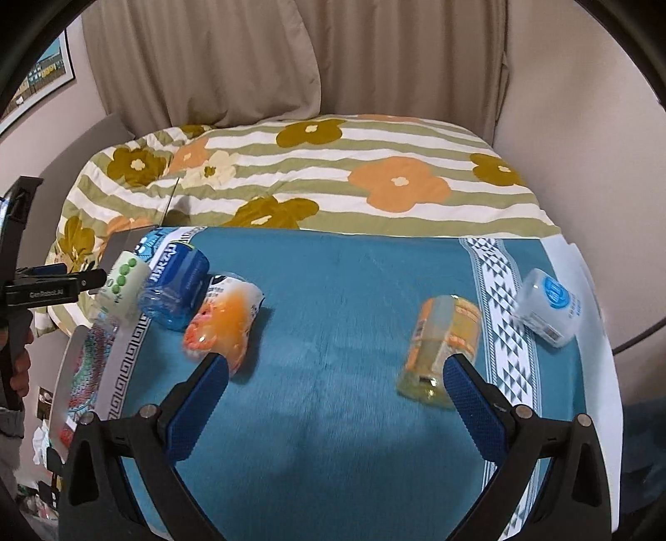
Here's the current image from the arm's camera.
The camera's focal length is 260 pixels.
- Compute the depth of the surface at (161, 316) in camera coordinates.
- ~9 inches.
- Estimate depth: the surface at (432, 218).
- ~23 inches.
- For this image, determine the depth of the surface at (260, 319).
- ~10 inches.
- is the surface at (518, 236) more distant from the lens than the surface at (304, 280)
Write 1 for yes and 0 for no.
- 1
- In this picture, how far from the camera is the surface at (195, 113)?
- ~42 inches.
